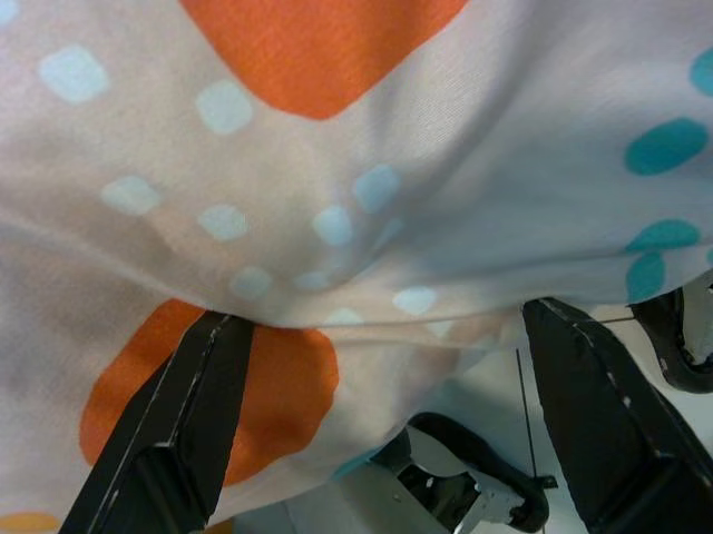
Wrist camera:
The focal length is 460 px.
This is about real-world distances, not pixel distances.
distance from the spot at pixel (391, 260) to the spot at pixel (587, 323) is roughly 4 centimeters
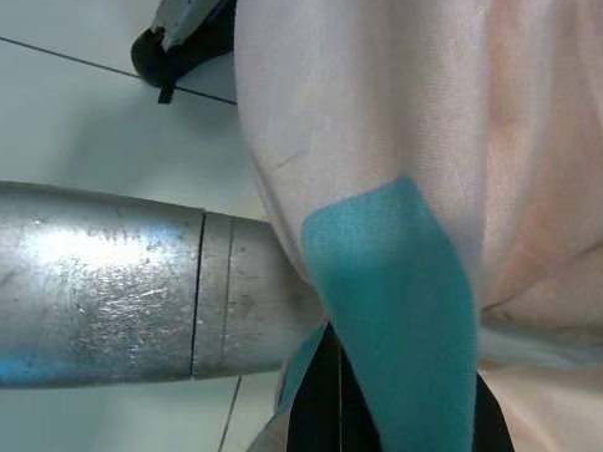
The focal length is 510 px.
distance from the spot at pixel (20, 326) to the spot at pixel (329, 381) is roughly 14 centimeters
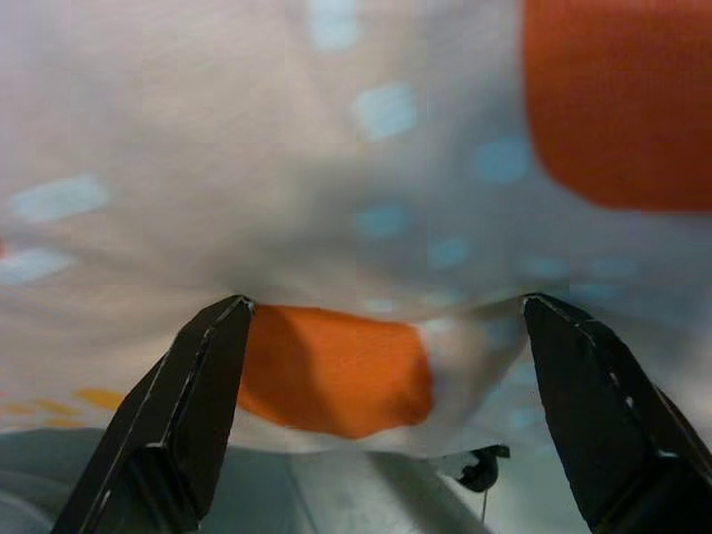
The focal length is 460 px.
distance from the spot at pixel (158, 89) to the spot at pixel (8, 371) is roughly 10 centimeters
